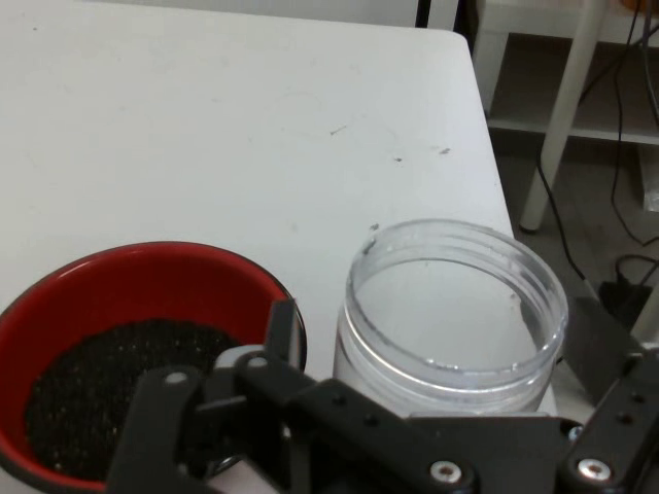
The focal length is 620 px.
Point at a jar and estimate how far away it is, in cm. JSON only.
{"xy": [454, 314], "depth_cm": 19.9}
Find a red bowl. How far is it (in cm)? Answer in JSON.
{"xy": [200, 283], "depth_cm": 36.0}
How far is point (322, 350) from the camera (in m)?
0.38
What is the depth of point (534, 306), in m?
0.18
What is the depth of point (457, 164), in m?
0.55
